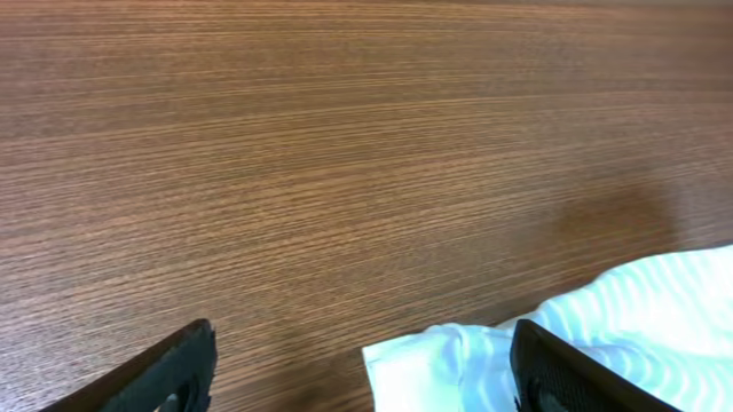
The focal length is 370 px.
Say whether the striped fabric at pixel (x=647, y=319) is less than 30 centimeters from the pincer tips. (Y/N)
Answer:
Y.
